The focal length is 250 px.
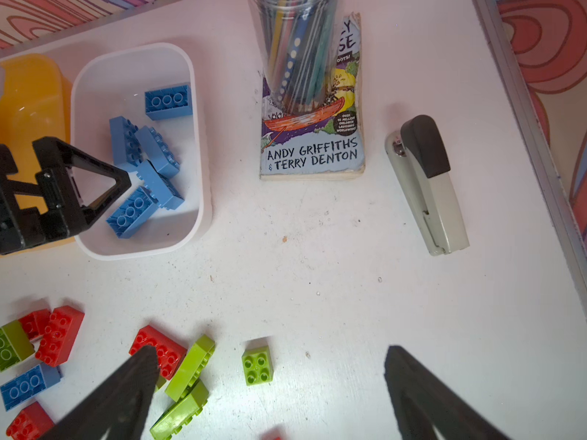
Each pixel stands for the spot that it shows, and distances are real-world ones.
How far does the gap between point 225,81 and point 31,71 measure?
26.9 centimetres

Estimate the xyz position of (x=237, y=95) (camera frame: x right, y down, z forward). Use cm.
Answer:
(-8.3, -16.9, 35.1)

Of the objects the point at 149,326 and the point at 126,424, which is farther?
the point at 149,326

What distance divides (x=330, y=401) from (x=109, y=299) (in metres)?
0.317

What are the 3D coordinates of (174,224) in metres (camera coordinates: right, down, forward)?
(-0.167, 0.007, 0.327)

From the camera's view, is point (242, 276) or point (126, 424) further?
point (242, 276)

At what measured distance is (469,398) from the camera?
30.3cm

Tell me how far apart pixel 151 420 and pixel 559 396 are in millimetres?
475

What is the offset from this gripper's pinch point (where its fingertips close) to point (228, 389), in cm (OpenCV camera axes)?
(-7.2, 15.1, 21.1)

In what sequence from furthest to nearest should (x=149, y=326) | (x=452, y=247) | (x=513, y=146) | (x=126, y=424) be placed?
1. (x=513, y=146)
2. (x=149, y=326)
3. (x=452, y=247)
4. (x=126, y=424)

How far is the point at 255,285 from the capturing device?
0.320 metres

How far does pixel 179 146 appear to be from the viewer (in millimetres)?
340

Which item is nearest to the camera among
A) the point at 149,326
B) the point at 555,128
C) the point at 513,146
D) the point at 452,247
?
the point at 452,247

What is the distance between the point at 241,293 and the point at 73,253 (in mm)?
254

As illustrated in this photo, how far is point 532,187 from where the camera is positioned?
32.9 cm

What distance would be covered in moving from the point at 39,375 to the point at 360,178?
19.19 inches

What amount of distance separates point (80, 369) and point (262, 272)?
28.0 cm

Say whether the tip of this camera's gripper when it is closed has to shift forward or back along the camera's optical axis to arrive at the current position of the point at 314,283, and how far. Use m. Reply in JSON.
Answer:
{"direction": "forward", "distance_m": 0.225}

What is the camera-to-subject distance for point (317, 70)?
261mm

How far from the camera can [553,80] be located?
1.188 feet

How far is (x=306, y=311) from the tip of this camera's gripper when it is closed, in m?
0.231

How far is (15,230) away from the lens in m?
0.145

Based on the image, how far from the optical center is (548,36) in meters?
0.357

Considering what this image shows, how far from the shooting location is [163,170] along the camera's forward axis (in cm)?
30.8

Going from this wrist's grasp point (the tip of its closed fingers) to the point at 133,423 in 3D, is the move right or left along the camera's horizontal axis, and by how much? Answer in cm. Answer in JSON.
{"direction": "left", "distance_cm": 4.1}

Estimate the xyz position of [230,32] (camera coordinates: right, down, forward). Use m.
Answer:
(-0.096, -0.265, 0.364)
